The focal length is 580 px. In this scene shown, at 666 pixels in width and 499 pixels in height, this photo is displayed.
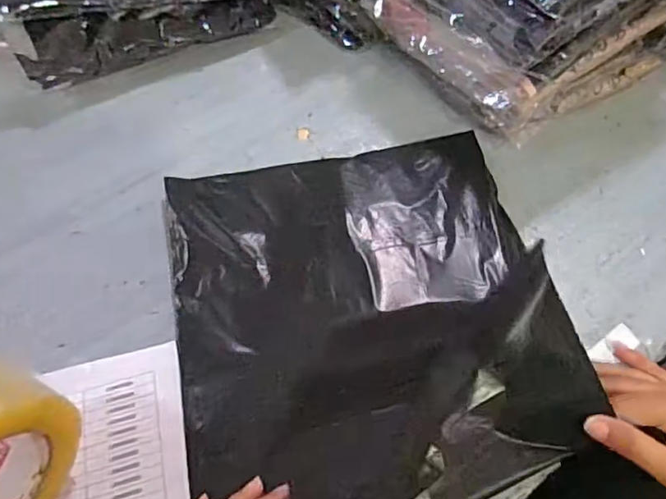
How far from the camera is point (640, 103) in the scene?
55.9 cm

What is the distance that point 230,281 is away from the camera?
0.451m

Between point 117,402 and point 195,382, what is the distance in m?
0.050

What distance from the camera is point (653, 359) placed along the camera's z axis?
40.6 cm

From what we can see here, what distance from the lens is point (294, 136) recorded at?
1.801 feet

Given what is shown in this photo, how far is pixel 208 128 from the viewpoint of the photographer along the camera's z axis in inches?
21.75

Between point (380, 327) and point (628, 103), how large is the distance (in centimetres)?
36.5

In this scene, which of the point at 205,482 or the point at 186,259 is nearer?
the point at 205,482

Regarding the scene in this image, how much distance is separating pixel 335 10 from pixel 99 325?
37.9 cm

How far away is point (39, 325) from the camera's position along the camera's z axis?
1.472 ft

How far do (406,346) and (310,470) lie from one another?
0.100 metres

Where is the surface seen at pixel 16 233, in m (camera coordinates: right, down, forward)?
(-0.249, -0.014, 0.503)

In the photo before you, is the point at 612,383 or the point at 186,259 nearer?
the point at 612,383

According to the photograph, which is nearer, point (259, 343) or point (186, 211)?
point (259, 343)

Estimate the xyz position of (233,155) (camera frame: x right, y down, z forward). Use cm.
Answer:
(-8.6, -8.4, 53.4)

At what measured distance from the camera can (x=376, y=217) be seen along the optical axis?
465 millimetres

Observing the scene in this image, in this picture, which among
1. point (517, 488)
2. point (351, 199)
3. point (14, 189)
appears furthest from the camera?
point (14, 189)

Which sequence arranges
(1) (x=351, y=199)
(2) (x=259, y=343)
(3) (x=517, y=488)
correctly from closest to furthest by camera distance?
(3) (x=517, y=488) → (2) (x=259, y=343) → (1) (x=351, y=199)

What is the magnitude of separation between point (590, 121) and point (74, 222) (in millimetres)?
475

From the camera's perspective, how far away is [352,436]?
0.377 meters

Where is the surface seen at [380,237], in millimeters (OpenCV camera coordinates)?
(39, -10, 455)

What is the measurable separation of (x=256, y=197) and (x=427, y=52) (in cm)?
19.8

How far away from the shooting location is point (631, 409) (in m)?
0.351
